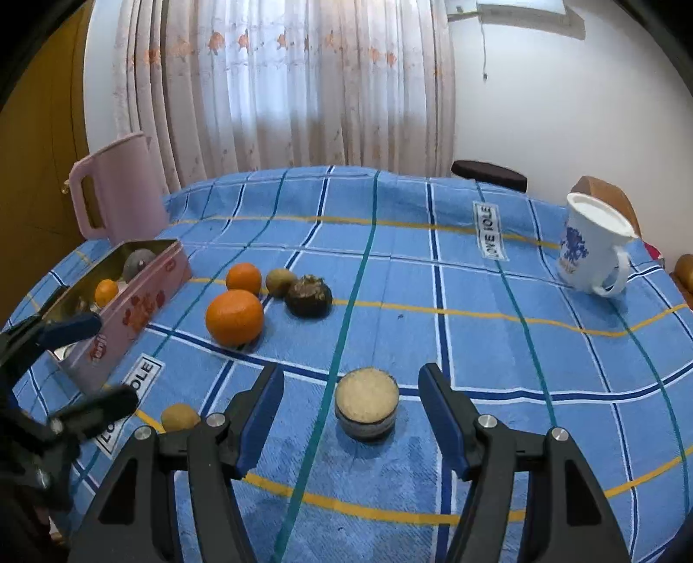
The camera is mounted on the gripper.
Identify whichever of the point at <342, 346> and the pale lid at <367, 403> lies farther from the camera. the point at <342, 346>
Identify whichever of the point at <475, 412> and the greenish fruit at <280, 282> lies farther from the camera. the greenish fruit at <280, 282>
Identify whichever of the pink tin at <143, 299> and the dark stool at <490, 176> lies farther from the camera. the dark stool
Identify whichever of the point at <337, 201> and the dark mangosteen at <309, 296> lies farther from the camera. the point at <337, 201>
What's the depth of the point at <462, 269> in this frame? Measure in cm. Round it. 26 centimeters
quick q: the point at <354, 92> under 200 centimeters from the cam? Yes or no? yes
